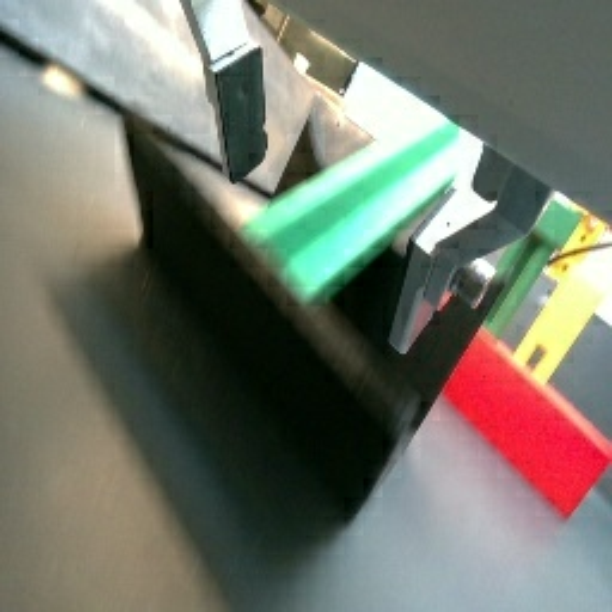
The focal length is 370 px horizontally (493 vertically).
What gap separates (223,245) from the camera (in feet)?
0.349

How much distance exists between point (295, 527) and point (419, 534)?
0.059 meters

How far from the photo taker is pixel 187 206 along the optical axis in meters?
0.114

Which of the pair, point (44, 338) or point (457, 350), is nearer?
point (44, 338)

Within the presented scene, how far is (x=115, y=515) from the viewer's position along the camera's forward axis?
0.224 ft

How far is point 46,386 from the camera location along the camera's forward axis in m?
0.079

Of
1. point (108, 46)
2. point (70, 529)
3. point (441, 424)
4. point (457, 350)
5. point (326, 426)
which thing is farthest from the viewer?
point (108, 46)

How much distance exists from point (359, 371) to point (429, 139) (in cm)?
13.4

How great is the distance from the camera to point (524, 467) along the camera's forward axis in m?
0.285

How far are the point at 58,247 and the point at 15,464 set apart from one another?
69 millimetres

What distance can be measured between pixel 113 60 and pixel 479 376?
1.147ft

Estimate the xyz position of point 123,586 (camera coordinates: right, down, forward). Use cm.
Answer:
(-2.9, 3.5, 6.1)

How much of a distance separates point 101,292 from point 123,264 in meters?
0.023

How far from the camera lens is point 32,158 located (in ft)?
0.490

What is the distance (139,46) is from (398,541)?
1.143ft

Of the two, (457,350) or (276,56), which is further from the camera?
(276,56)

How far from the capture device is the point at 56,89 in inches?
9.35

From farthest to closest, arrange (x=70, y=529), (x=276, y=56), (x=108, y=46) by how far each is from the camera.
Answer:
(x=276, y=56), (x=108, y=46), (x=70, y=529)

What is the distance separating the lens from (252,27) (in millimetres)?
510

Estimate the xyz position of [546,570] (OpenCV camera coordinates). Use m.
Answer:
(0.120, 0.097, 0.180)

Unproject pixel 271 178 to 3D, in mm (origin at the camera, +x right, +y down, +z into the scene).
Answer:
(-37, -128, 499)

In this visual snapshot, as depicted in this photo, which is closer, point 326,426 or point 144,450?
point 144,450

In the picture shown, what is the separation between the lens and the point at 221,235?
0.346ft
